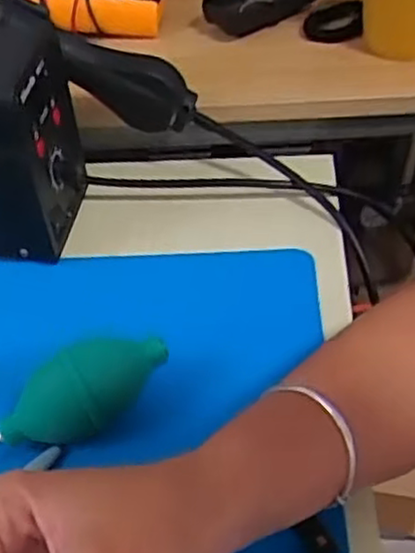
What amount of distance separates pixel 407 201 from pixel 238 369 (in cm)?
81.0

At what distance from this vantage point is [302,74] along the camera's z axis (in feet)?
2.04

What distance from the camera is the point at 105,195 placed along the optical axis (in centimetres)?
57.8

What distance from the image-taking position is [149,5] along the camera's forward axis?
2.179 ft

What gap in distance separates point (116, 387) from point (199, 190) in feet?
0.71

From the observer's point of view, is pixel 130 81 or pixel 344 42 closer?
pixel 130 81

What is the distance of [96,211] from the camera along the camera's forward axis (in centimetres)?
59.1

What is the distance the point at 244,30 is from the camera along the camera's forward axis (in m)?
0.67

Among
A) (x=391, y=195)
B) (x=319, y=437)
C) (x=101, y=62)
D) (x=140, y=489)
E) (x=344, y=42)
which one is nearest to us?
(x=140, y=489)

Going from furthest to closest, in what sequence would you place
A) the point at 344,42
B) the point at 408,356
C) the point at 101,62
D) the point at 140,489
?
the point at 344,42, the point at 101,62, the point at 408,356, the point at 140,489

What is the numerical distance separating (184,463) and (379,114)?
0.39 metres

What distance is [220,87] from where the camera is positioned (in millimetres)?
615

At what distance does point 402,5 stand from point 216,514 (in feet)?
1.58

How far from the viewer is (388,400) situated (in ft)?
1.11

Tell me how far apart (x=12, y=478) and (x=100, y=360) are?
5.30 inches

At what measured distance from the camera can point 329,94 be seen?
594mm

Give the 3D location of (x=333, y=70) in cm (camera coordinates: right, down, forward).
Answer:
(10.4, -16.9, 62.1)

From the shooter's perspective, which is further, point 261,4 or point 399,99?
point 261,4

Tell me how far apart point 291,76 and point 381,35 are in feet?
0.27

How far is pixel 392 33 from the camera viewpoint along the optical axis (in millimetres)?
622

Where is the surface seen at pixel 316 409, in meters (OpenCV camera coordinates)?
(0.051, 0.062, 0.330)

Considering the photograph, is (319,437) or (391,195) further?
(391,195)

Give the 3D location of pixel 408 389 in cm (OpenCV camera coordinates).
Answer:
(9.7, 5.5, 34.3)
